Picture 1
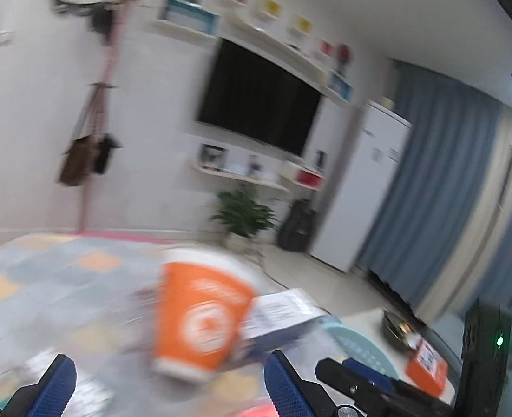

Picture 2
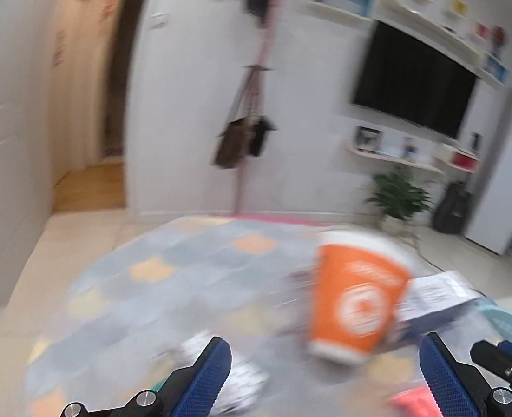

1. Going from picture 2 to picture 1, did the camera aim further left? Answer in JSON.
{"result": "no"}
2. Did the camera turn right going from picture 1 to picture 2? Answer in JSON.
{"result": "no"}
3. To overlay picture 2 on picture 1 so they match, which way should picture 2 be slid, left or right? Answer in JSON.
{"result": "left"}
